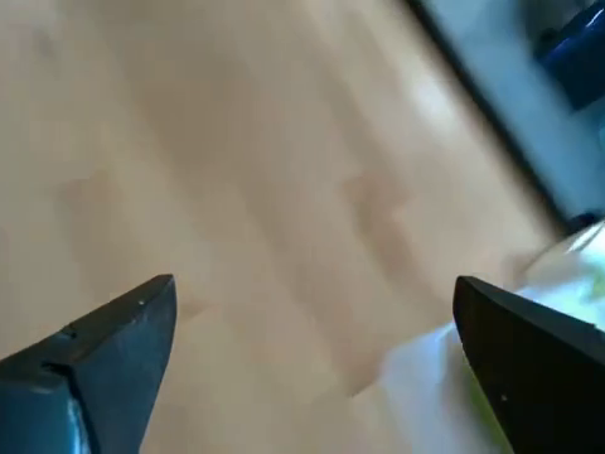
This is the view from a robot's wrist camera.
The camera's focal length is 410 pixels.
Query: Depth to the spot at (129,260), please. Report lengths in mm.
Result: about 292 mm
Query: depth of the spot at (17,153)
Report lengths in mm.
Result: about 286 mm
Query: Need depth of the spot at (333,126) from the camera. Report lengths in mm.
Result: about 431 mm
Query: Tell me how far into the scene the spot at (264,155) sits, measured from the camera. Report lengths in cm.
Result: about 37.8 cm
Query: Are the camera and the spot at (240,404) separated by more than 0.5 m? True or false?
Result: false
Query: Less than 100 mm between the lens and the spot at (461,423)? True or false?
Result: false
